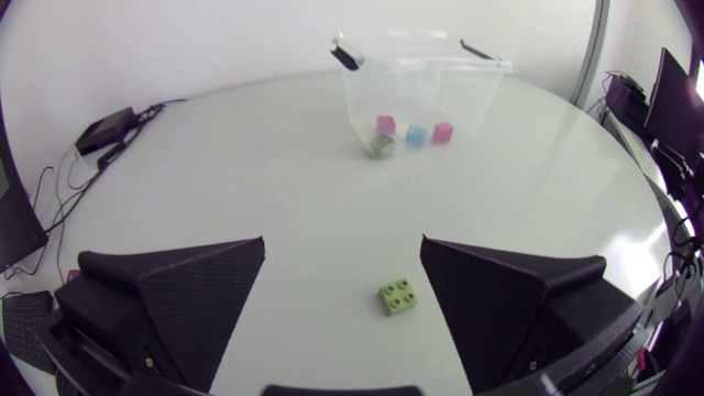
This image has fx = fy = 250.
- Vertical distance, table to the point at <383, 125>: 6 cm
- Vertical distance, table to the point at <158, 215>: 0 cm
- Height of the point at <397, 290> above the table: 2 cm
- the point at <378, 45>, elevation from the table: 15 cm
